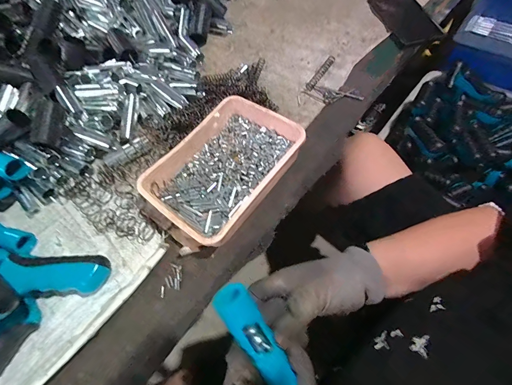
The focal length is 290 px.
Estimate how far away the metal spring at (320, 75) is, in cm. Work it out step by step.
Opposite edges: (333, 56), (306, 89)
Real size ≈ 7.1 cm
Apparent size = √((333 - 306)² + (89 - 56)²) = 43 px
Distance from the camera = focal length × real size / apparent size = 290 × 7.1 / 43 = 47.9 cm
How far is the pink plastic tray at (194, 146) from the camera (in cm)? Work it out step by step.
Opposite edges: (175, 238), (300, 124)
Real size ≈ 22.7 cm
Apparent size = √((300 - 175)² + (238 - 124)²) = 169 px
Distance from the camera = focal length × real size / apparent size = 290 × 22.7 / 169 = 39.0 cm
